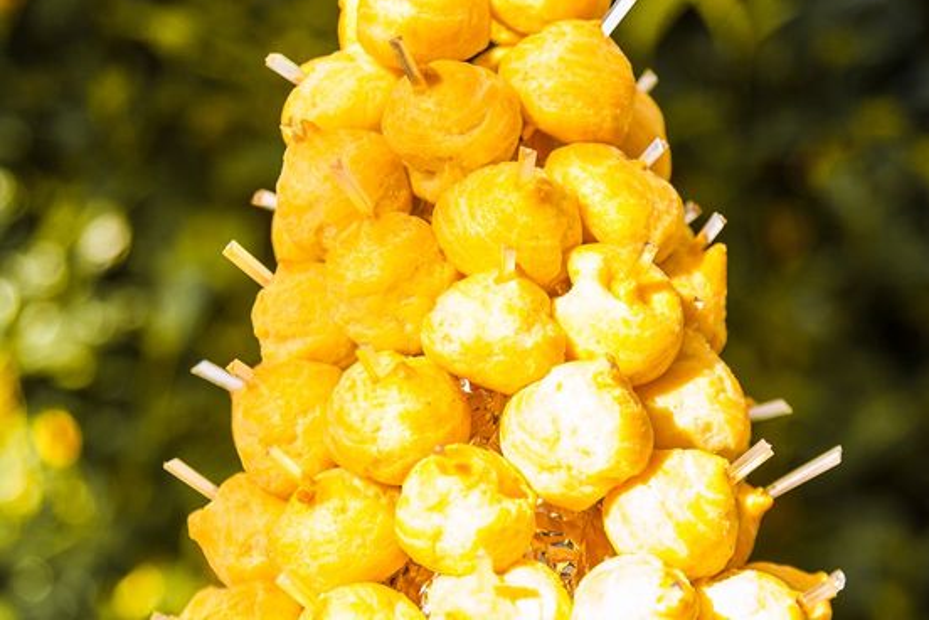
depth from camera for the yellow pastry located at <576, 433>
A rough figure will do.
20in, roughly.
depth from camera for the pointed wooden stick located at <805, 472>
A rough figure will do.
21in, roughly.
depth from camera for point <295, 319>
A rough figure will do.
22in, roughly.
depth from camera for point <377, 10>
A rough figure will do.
22in, roughly.
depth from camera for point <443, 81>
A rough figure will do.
21in, roughly.
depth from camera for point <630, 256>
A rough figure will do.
21in, roughly.
